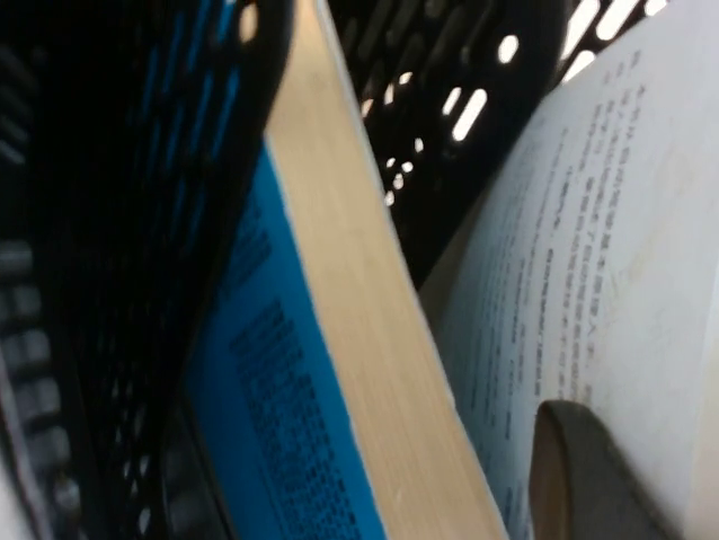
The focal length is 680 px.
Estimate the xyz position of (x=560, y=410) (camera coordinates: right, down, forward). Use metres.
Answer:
(0.031, 0.022, 0.105)

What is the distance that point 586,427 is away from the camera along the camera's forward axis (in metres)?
0.098

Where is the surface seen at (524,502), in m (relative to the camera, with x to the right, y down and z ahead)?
(0.030, 0.043, 0.126)

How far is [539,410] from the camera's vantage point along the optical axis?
0.111 meters

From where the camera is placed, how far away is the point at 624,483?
0.083 metres

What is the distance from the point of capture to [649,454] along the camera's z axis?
0.095 metres

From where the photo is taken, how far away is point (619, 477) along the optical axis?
0.276ft

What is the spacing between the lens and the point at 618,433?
100 millimetres

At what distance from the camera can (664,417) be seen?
92 mm

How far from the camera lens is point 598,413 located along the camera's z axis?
10.5 cm

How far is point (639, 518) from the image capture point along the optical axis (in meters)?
0.075

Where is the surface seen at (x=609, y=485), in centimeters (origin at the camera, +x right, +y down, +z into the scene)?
(3.0, 2.6, 8.2)
